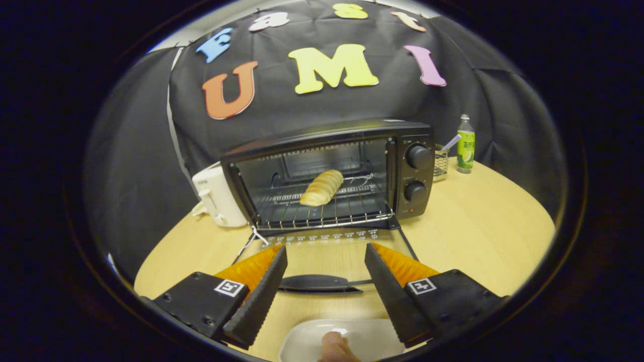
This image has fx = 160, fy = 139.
Point x=330, y=167 sits 17.2 inches from the camera.
Straight-line distance, point x=391, y=219 to point x=317, y=166: 10.4 inches.
Point x=317, y=166 lies at roughly 17.2 inches from the camera.
The distance of point x=443, y=94 from point x=383, y=72 is about 12.7 inches.
The estimated depth of point x=358, y=274 from the camera is 7.2 inches.
